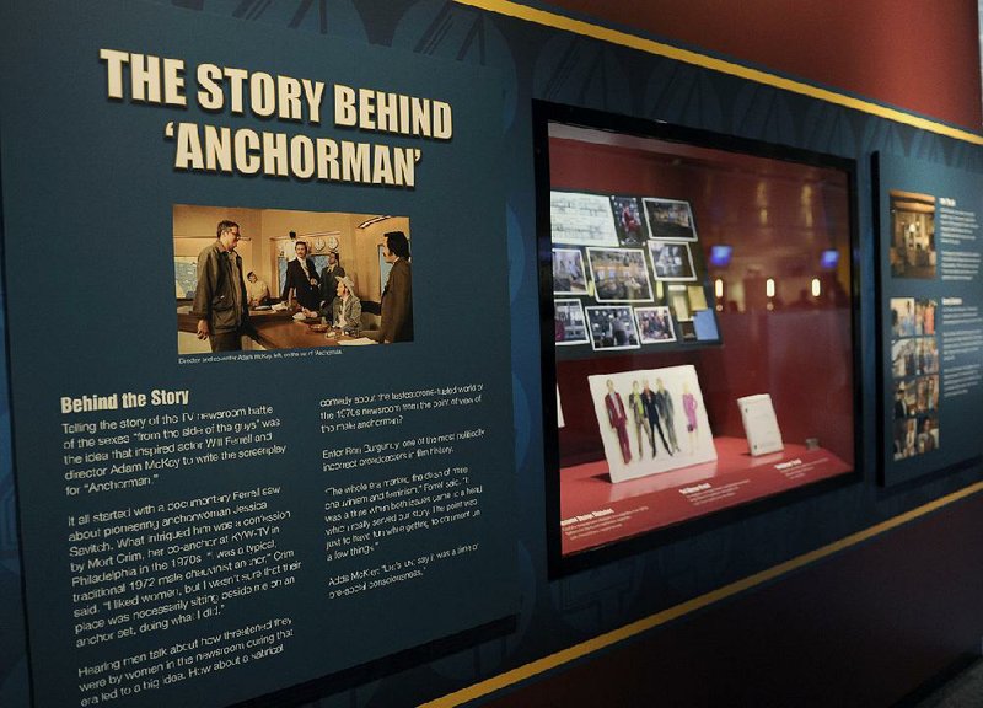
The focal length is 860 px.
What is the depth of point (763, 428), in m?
3.074
